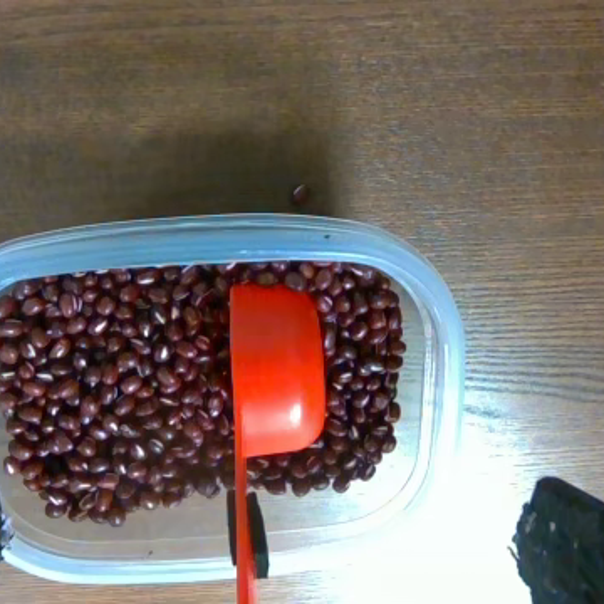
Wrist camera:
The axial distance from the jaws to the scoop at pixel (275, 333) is 8.1 centimeters.
